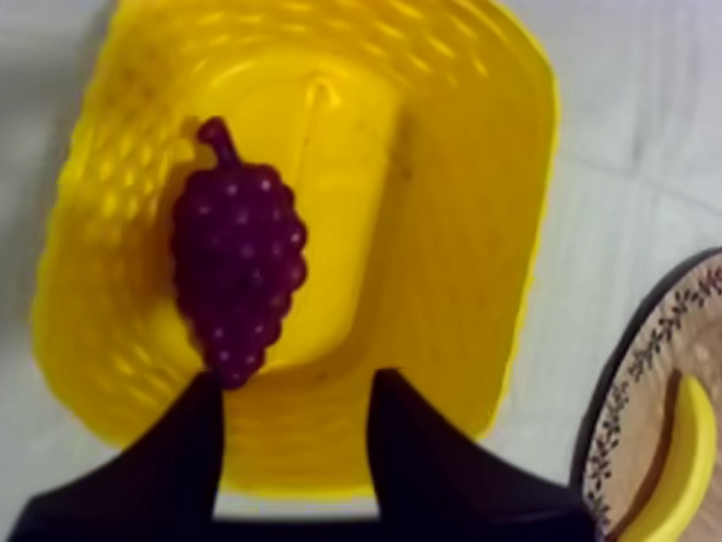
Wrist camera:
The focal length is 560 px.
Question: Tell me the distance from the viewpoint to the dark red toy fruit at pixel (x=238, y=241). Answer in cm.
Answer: Roughly 26.8 cm.

